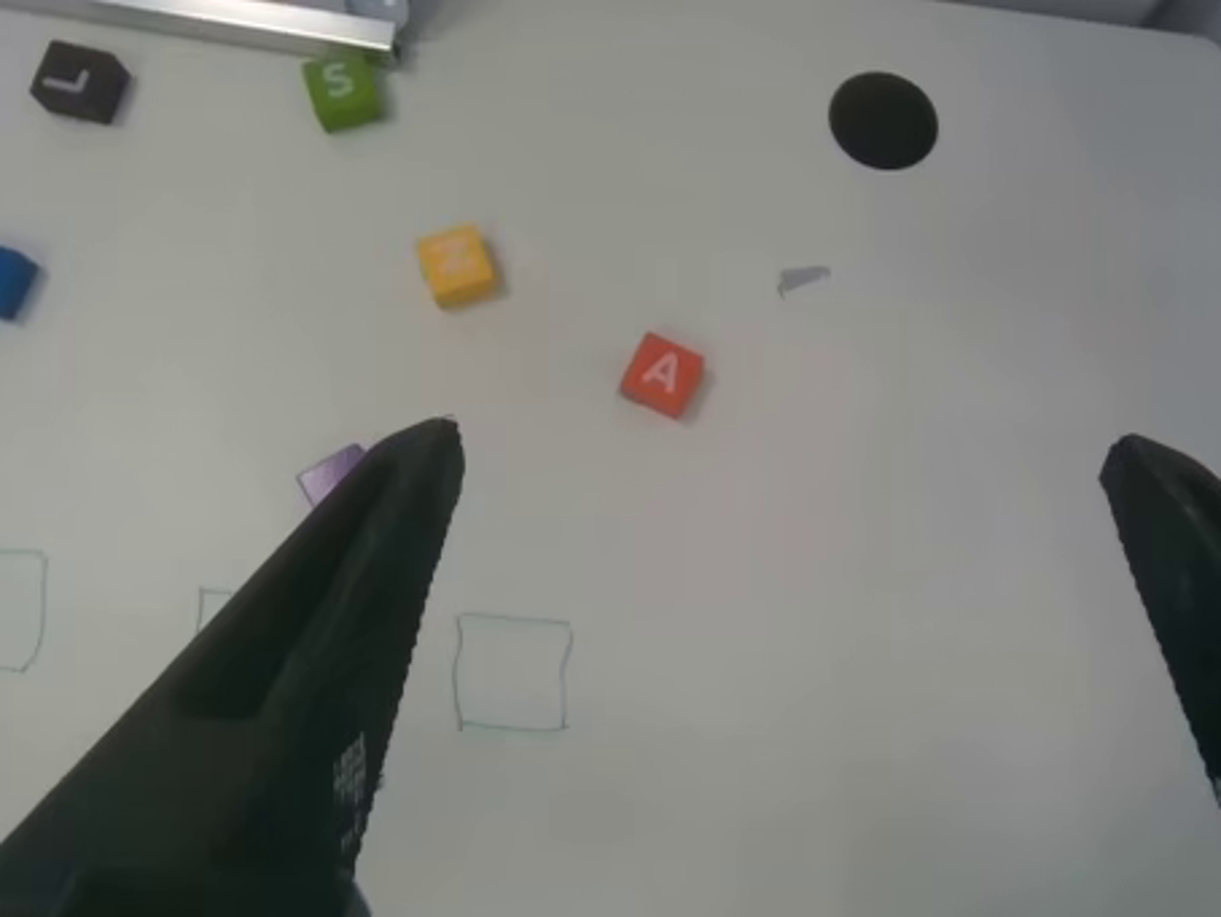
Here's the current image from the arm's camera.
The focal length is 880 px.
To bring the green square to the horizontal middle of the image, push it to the right.
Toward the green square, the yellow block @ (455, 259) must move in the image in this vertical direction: up.
